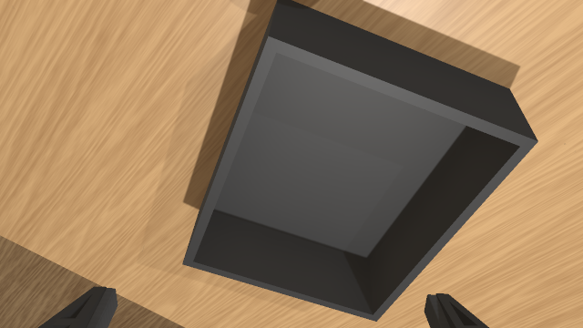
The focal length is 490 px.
Could you check which is nearer to the camera, the bin at (350, 164) or pixel (579, 46)? -> pixel (579, 46)
How far is pixel (66, 219) from where the picture was taken? Give it in mm. A rough figure will do. -> 427 mm
Give me the range from the camera to pixel (194, 302). Give it in mm. A rough figure will do. -> 490 mm
Compared to pixel (120, 28), how much farther from the lens is pixel (66, 246)? Give it in mm. A rough figure will do. -> 140 mm
